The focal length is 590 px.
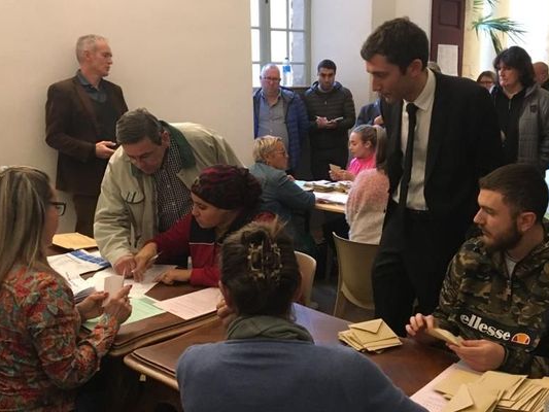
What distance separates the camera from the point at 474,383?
4.50ft

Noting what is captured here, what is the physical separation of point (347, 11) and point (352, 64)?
0.55 m

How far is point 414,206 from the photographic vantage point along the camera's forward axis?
85.3 inches

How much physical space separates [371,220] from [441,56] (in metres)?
4.33

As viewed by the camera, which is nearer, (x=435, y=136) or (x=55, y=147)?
(x=435, y=136)

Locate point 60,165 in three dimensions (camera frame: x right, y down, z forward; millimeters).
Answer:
(-1425, -271, 3914)

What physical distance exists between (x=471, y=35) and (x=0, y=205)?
7008 mm

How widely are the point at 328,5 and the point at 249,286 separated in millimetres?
5825

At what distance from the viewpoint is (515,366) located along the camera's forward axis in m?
1.44

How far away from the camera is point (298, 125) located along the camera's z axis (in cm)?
565

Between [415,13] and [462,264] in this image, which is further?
[415,13]

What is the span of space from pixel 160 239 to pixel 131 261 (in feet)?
0.63

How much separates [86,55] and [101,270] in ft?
6.47

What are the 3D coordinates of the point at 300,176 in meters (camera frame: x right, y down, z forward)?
(0.27, -0.30, 6.09)

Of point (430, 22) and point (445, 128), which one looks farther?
point (430, 22)

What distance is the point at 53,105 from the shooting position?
12.3ft

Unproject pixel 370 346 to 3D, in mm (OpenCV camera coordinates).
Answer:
(259, 381, 1595)

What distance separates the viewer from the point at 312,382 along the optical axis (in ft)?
3.39

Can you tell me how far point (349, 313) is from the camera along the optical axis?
12.5ft

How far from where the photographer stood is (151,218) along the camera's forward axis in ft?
8.38

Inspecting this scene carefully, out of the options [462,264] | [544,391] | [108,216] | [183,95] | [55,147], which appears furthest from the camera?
[183,95]

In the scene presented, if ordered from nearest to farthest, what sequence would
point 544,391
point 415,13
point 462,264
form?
point 544,391 → point 462,264 → point 415,13

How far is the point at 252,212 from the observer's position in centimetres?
222
